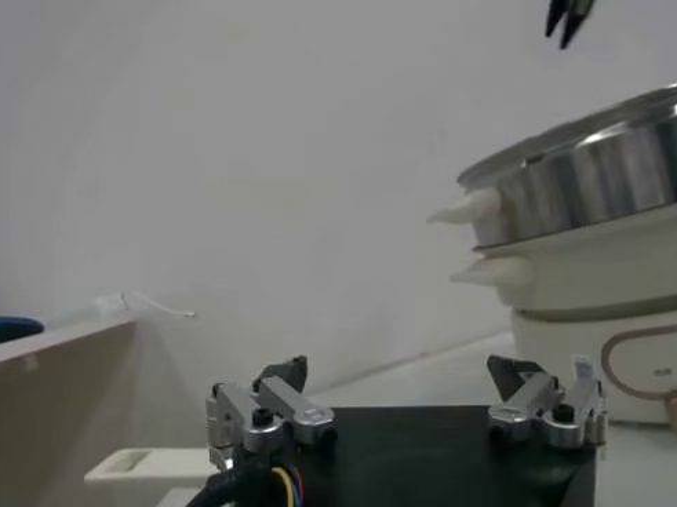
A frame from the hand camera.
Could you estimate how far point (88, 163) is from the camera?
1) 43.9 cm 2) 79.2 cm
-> 2)
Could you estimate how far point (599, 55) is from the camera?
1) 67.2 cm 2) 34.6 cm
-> 1)
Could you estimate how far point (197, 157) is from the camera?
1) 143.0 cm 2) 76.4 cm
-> 2)
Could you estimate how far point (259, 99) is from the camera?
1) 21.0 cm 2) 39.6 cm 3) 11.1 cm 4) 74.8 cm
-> 4)
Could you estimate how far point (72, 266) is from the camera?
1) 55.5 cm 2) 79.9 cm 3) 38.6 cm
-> 2)
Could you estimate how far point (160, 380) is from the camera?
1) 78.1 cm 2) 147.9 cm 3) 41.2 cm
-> 1)
